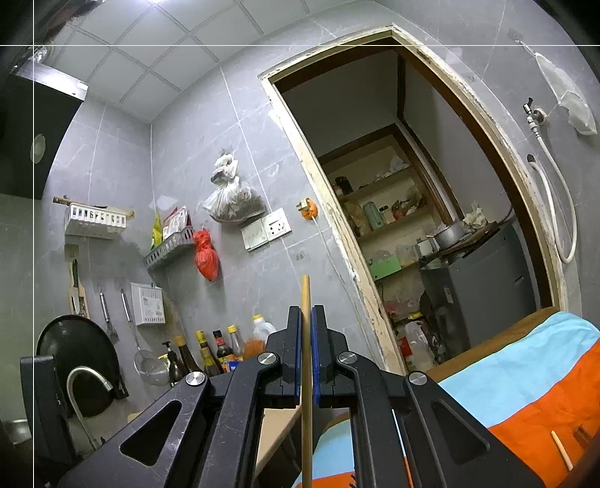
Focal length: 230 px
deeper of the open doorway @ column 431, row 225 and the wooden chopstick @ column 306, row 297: The open doorway
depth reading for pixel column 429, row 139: 1.402 meters
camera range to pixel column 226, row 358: 0.723 meters
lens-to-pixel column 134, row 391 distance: 0.518 meters
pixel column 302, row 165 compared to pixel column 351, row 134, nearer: Pixel column 302, row 165
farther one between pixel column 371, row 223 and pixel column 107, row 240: Pixel column 371, row 223
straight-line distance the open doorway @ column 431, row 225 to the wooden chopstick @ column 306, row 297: 2.065 meters
